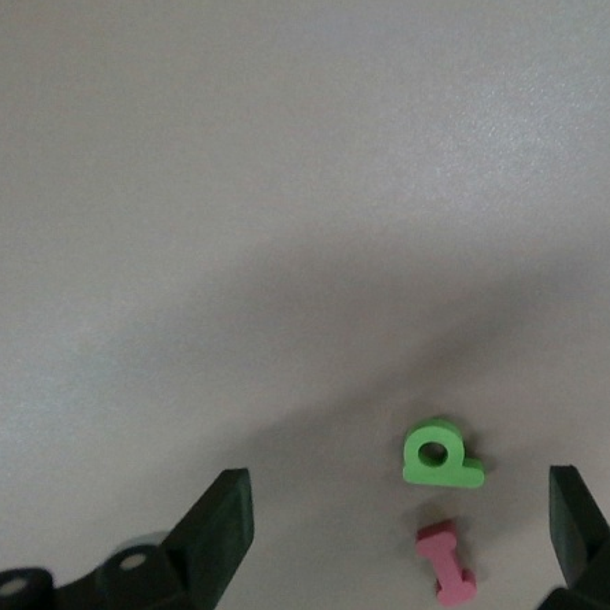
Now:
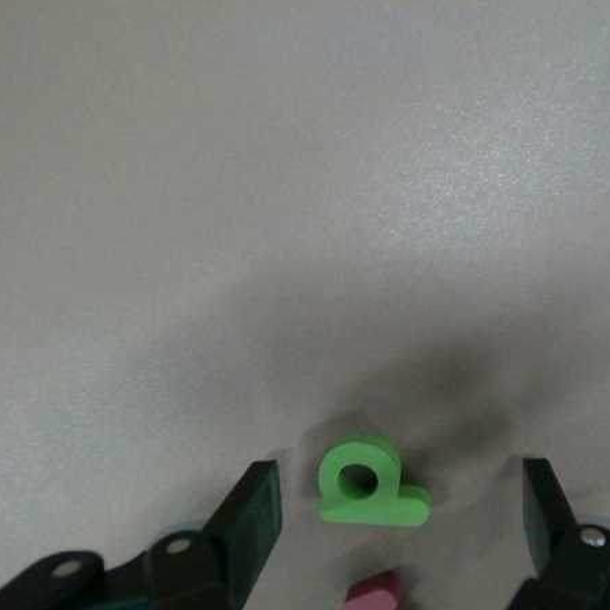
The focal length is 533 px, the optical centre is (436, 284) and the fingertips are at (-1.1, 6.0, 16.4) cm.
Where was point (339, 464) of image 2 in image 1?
[420, 441]
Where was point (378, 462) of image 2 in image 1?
[448, 440]
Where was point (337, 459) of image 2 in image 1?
[419, 437]
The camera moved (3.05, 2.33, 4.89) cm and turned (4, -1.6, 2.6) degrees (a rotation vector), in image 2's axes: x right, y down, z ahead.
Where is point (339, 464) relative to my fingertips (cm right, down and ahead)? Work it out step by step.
Same point in image 1: (420, 441)
Lens distortion: small
Without the rotation = (420, 441) rotated by (-4, 1.6, -2.6) degrees = (443, 483)
Shift in x = 443 - 339 = 104 px
Pixels from centre = 443 - 436 = 7 px
Depth = (focal length × move right - pixels from centre × move ahead) / shift = (533 × 3.05 - 7 × 4.89) / 104 = (1625.65 - 34.23) / 104 = 1591.42 / 104 = 15.3 cm
Right of the camera = (x - centre x) × depth / focal length = (339 - 436) × 15.3 / 533 = -2.8 cm
Down from the camera = (y - centre y) × depth / focal length = (464 - 284) × 15.3 / 533 = 5.2 cm
Offset = (right, down, depth) - fingertips = (-2.8, 5.2, 15.3) - (-1.1, 6.0, 16.4) = (-1.7, -0.8, -1.1) cm
Between the fingers? yes
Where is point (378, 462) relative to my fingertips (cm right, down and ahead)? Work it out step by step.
Same point in image 1: (448, 440)
Lens distortion: small
Without the rotation = (448, 440) rotated by (-4, 1.6, -2.6) degrees = (471, 480)
Shift in x = 471 - 378 = 93 px
Pixels from centre = 471 - 436 = 35 px
Depth = (focal length × move right - pixels from centre × move ahead) / shift = (533 × 3.05 - 35 × 4.89) / 93 = (1625.65 - 171.15) / 93 = 1454.5 / 93 = 15.6 cm
Right of the camera = (x - centre x) × depth / focal length = (378 - 436) × 15.6 / 533 = -1.7 cm
Down from the camera = (y - centre y) × depth / focal length = (462 - 284) × 15.6 / 533 = 5.2 cm
Offset = (right, down, depth) - fingertips = (-1.7, 5.2, 15.6) - (-1.1, 6.0, 16.4) = (-0.6, -0.8, -0.8) cm
Between the fingers? yes
